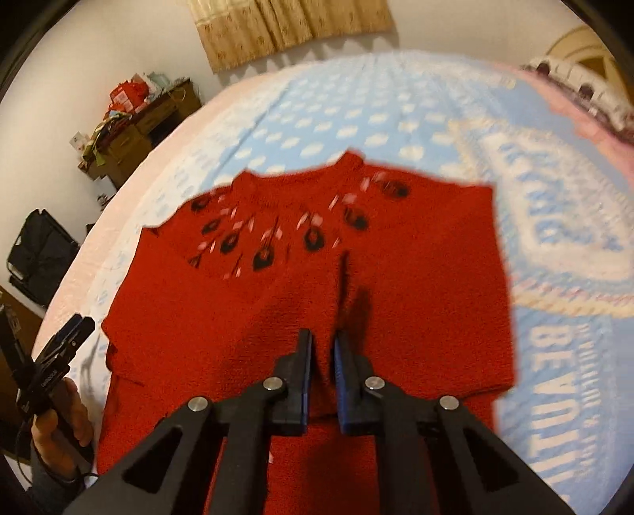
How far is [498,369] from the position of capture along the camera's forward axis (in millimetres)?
104

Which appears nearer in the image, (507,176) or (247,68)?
(507,176)

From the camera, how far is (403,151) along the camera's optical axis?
25.1 centimetres

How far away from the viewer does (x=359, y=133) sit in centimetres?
29.8

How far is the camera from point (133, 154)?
1219 millimetres

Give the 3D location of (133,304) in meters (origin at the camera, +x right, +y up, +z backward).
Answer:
(-0.213, -0.035, -0.218)

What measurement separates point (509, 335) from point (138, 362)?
29.9 centimetres

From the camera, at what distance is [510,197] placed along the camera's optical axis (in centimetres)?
18.5

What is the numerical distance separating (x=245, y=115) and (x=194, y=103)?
6.333ft

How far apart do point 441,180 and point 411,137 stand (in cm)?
10.2

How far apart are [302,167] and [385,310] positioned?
0.699ft

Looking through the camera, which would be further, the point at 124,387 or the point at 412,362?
the point at 124,387

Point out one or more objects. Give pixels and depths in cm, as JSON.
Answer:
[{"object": "red sweater", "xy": [317, 286], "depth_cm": 15.5}]

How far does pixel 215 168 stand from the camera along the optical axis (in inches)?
14.22

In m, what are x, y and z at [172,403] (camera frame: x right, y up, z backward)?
(-0.115, -0.102, -0.146)

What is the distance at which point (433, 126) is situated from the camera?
0.886ft

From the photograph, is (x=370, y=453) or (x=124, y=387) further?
(x=124, y=387)

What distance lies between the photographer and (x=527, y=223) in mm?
166
